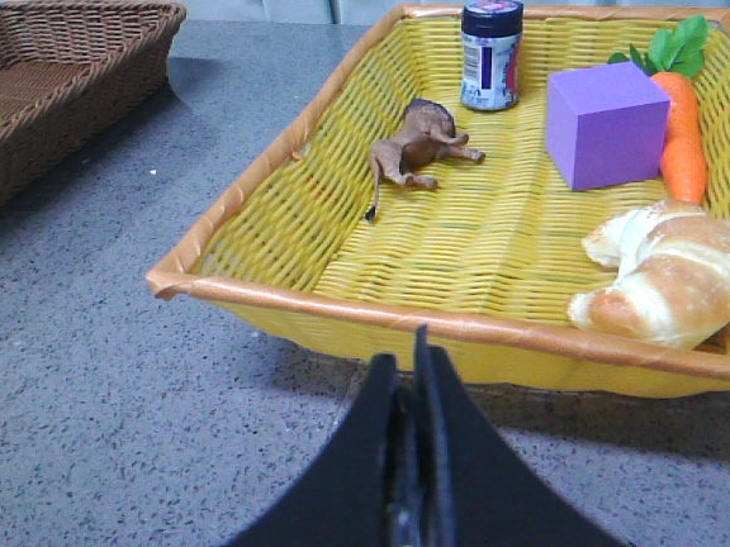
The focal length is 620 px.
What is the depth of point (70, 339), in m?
0.35
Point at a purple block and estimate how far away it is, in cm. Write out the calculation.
Position in the image: (607, 110)
Edges: (547, 134), (667, 116)
Size in pixels = sqrt((667 - 547)^2 + (134 - 116)^2) = 121 px
Physical size: about 8.1 cm
Depth = focal length * physical size / size in pixels = 620 * 8.1 / 121 = 41.5 cm
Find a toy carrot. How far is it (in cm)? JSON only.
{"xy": [672, 62], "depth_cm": 47.9}
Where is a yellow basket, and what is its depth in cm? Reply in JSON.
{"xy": [477, 258], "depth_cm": 36.6}
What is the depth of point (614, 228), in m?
0.34
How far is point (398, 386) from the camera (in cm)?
9.9
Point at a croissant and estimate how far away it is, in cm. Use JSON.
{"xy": [691, 267], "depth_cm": 27.6}
